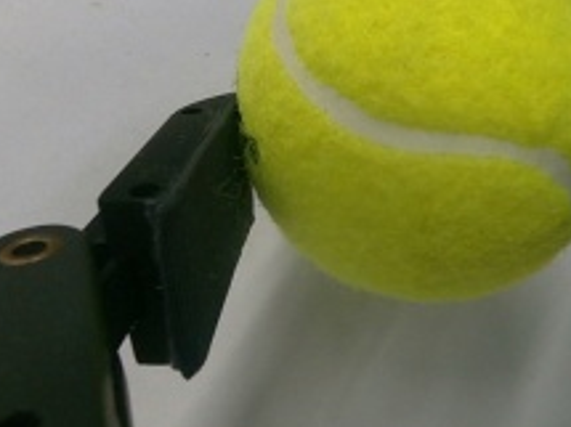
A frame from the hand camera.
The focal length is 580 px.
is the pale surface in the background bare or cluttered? the part in view looks bare.
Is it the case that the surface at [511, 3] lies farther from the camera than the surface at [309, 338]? no
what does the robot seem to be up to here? gripping or handling a ball
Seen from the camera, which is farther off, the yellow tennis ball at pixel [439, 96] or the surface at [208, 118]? the surface at [208, 118]
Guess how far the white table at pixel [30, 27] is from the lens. 7.0 in
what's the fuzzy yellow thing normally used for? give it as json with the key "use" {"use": "playing tennis"}
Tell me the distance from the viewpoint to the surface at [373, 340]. 5.3 in
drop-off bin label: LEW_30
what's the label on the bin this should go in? LEW_30
